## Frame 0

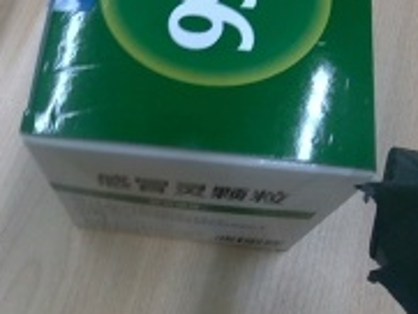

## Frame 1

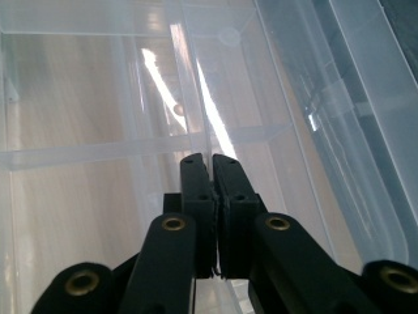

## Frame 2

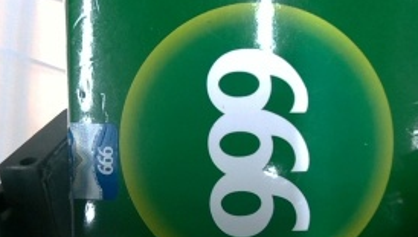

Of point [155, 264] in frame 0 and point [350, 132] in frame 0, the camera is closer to point [350, 132] in frame 0.
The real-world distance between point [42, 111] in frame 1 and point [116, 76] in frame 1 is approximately 0.08 m.
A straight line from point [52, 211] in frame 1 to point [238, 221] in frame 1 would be 0.21 m long.
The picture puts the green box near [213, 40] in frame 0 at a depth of 0.11 m.
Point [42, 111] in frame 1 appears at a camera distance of 0.26 m.
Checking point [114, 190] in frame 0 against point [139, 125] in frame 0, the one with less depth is point [139, 125] in frame 0.
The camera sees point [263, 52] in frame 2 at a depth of 0.07 m.
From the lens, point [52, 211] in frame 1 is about 0.24 m away.
